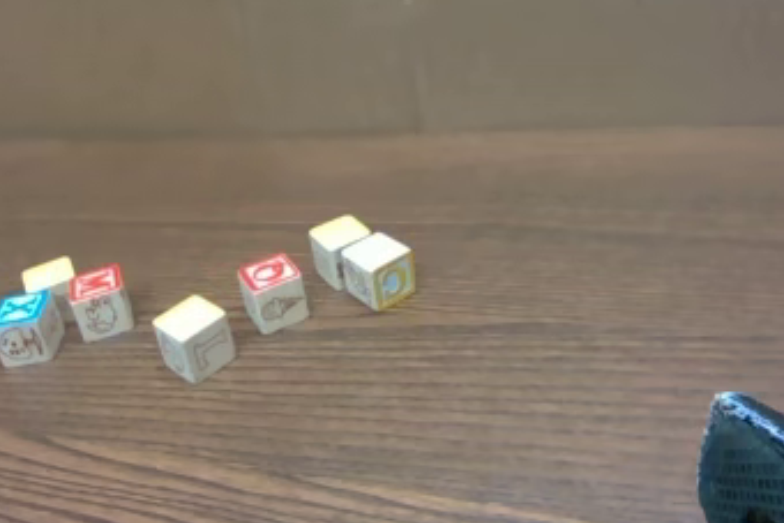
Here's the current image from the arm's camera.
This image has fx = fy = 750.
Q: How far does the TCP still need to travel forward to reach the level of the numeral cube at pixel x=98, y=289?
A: Roughly 0.296 meters
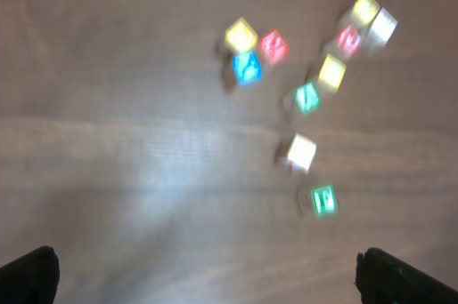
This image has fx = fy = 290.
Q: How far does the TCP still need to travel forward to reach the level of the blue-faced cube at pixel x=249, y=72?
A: Roughly 0.265 meters
